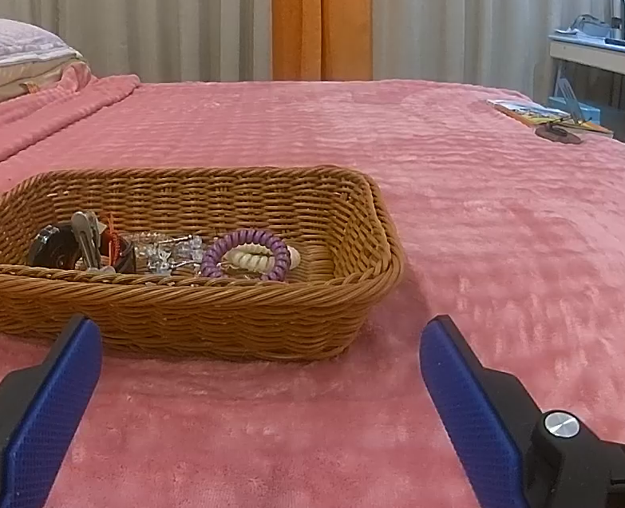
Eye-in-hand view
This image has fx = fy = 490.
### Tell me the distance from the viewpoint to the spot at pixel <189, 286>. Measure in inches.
8.9 inches

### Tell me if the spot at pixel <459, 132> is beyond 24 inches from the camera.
yes

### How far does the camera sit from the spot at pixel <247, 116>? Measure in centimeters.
89.8 centimeters

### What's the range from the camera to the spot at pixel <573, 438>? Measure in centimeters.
7.3 centimeters

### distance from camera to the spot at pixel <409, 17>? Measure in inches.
73.0 inches

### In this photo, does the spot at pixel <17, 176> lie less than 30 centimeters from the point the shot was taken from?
no

